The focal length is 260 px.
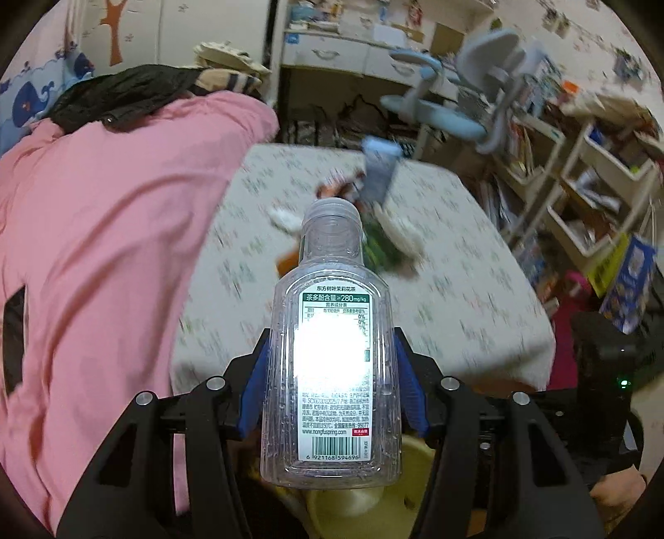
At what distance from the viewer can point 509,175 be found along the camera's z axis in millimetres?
830

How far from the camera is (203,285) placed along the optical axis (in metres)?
0.253

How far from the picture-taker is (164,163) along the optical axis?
0.318 meters

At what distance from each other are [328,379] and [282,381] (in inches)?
0.71

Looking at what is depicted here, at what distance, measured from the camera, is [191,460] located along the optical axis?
0.042m

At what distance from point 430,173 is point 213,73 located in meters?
0.756

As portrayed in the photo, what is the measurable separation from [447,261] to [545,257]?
0.788 m

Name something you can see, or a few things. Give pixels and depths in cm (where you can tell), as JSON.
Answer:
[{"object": "floral table", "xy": [457, 270], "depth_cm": 33.6}, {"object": "empty clear bottle", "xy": [332, 373]}, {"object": "blue carton", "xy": [380, 174], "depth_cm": 30.4}]

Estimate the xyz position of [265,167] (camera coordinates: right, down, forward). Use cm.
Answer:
(-12.3, -19.4, 44.8)

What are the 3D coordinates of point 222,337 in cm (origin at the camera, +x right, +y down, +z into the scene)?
(-10.0, 6.3, 21.8)

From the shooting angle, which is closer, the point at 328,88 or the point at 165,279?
the point at 165,279

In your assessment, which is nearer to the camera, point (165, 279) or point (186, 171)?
point (165, 279)

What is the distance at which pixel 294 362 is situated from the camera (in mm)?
95

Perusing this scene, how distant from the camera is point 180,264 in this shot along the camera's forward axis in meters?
0.259

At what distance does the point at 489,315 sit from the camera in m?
0.285

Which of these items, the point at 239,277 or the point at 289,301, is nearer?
the point at 289,301

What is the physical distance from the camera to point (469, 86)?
0.569m

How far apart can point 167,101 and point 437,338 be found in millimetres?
823
